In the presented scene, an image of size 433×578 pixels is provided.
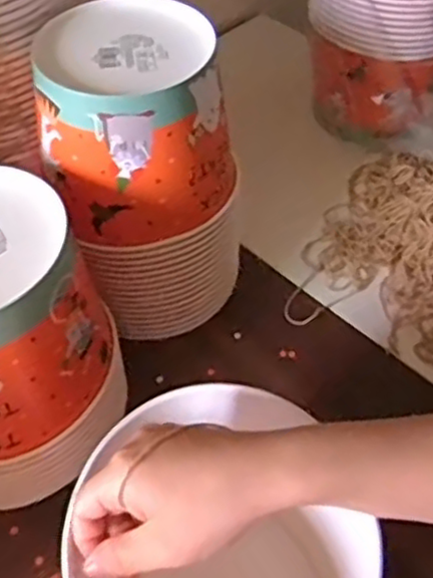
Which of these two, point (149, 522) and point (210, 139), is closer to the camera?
point (149, 522)

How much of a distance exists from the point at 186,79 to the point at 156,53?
0.051m

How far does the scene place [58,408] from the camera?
49.1 cm

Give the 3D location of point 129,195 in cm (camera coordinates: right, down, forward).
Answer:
(-6.3, -6.9, 50.0)

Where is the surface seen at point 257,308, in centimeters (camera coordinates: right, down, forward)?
(3.7, 1.5, 64.8)

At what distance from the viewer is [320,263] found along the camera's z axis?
67.7 cm

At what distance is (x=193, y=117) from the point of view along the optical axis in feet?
1.561

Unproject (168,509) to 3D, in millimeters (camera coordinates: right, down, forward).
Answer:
(-23, 101, 358)

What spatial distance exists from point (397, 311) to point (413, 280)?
1.32 inches

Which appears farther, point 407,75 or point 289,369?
point 407,75

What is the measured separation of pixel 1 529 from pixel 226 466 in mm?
250

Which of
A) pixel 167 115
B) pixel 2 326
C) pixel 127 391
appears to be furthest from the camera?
pixel 127 391

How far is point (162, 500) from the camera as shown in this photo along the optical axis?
359mm

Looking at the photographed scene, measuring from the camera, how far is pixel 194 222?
0.550 metres

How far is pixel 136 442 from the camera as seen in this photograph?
381mm

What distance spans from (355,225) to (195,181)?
0.254 meters

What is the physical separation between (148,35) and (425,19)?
0.981 ft

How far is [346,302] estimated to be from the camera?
65.8 centimetres

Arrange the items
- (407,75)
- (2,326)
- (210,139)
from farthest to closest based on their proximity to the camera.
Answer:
(407,75)
(210,139)
(2,326)

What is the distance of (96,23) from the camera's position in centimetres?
49.9

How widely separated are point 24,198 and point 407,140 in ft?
1.554

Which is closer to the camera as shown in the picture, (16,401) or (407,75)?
(16,401)

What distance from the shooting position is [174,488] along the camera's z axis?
0.357 meters
